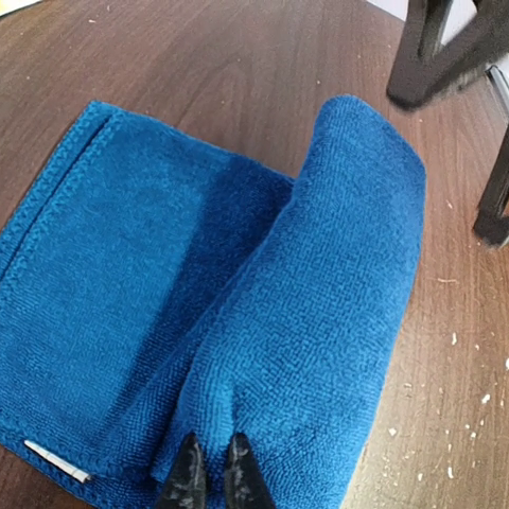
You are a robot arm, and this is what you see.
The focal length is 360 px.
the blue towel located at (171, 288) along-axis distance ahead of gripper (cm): 5.0
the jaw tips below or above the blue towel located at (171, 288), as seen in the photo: below
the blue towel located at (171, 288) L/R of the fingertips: left
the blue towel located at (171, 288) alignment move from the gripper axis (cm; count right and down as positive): -1.6, -2.6
